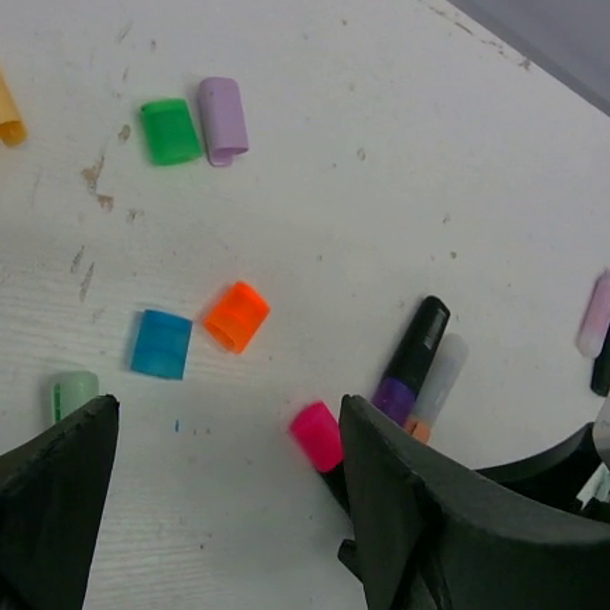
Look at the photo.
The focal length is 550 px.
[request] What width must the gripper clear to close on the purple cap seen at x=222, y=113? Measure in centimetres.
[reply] 2.3 cm
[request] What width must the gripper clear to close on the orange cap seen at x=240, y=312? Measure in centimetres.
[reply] 2.5 cm
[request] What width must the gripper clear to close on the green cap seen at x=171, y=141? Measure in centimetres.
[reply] 2.5 cm
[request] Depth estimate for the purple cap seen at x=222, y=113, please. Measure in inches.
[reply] 11.4 in
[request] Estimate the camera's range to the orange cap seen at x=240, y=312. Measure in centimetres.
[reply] 28.9 cm
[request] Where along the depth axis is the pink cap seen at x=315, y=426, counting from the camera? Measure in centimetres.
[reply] 30.6 cm
